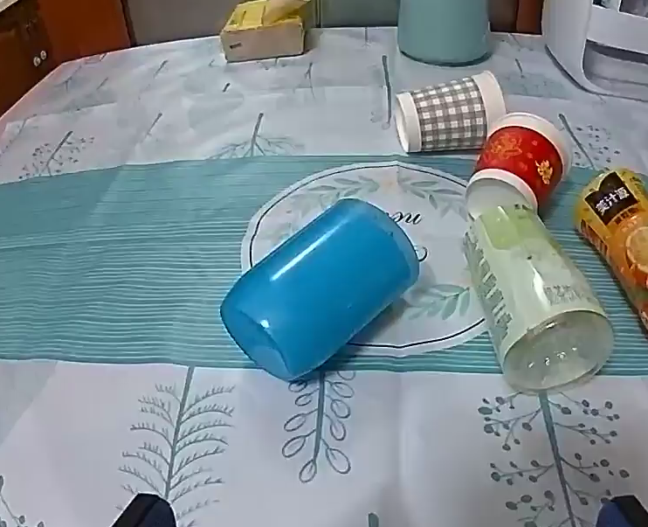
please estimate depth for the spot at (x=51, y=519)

About 247 mm from the camera.

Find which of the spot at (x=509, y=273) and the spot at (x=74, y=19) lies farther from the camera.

The spot at (x=74, y=19) is farther.

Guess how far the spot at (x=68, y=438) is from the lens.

Maybe 285 mm.

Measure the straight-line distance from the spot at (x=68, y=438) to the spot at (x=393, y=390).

197 mm

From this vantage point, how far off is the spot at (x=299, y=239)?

Estimated at 304 mm.

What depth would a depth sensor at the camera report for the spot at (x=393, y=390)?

The spot at (x=393, y=390) sits about 295 mm away.

